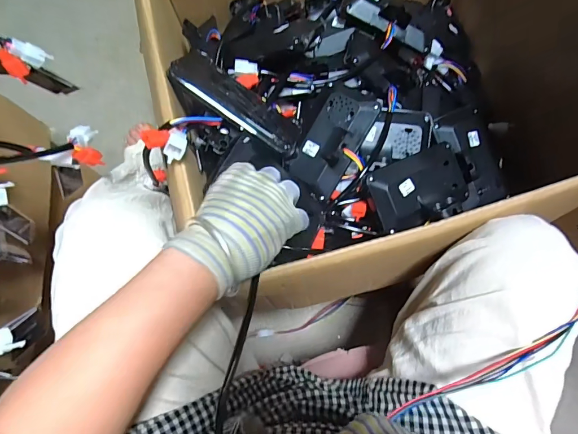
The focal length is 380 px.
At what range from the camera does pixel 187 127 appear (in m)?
0.420

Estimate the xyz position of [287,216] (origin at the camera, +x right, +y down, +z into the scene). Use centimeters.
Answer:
(-0.1, -0.1, 34.5)

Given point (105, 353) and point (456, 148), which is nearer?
point (105, 353)

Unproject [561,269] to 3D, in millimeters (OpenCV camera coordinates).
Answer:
(264, 51, 357)

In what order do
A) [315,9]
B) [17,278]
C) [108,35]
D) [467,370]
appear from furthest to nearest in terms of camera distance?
[108,35]
[315,9]
[17,278]
[467,370]

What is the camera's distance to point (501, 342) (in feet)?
1.063

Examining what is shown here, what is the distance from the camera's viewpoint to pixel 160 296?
0.909ft

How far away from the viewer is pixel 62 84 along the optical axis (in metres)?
0.510

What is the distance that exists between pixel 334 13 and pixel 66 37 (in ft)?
2.179

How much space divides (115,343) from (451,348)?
28.2 centimetres

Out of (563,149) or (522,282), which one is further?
(563,149)

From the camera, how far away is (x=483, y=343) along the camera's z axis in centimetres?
33.2

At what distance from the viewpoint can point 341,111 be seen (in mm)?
527

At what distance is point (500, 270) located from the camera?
34.3 centimetres

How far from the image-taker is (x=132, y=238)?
41.4cm

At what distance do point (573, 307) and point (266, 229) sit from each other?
294 mm

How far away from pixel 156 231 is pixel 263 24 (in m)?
0.360

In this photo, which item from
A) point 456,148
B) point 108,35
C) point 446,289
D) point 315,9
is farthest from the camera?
point 108,35

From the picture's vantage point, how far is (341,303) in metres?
0.774

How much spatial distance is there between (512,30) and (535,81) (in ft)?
0.316

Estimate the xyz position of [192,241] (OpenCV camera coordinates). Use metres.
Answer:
(-0.075, 0.019, 0.307)

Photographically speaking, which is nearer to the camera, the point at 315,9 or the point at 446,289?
the point at 446,289

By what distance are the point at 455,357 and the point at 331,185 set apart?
10.77 inches
